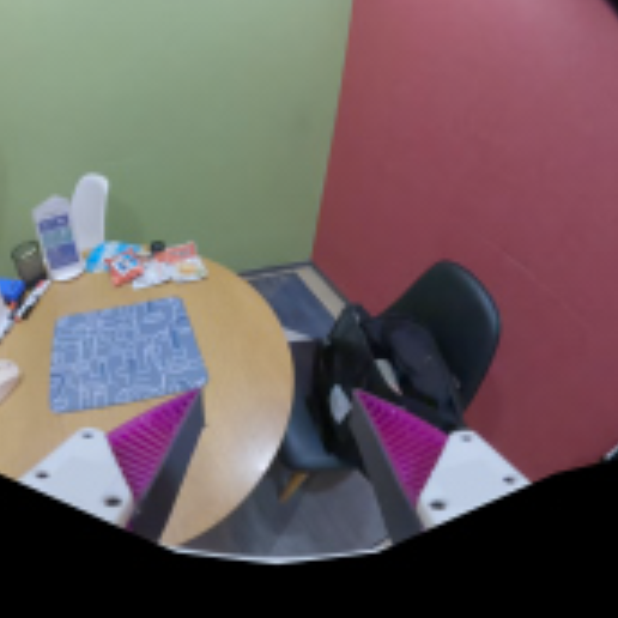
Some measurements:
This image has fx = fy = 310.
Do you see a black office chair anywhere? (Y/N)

Y

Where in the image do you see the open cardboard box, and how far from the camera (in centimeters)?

No open cardboard box in view, so I can't say.

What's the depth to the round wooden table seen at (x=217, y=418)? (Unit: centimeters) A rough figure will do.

Approximately 46 cm.

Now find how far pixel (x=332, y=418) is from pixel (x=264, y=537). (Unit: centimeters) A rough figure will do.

Around 62 cm, point to point.

